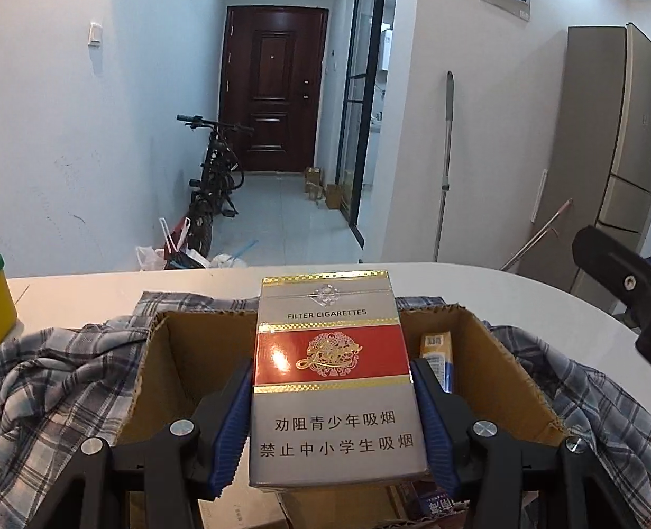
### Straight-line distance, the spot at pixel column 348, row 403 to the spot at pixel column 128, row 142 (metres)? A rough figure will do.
1.6 m

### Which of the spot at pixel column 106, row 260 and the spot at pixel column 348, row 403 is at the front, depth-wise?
The spot at pixel column 348, row 403

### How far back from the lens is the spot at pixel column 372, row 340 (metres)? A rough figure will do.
0.1 m

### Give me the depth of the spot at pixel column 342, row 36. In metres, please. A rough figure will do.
2.7 m

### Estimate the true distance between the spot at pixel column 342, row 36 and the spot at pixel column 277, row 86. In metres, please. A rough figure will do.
1.1 m

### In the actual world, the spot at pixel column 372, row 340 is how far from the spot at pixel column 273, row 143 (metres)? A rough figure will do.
4.0 m

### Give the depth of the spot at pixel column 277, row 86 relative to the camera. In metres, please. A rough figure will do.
3.4 m

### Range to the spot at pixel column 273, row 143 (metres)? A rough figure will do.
3.8 m

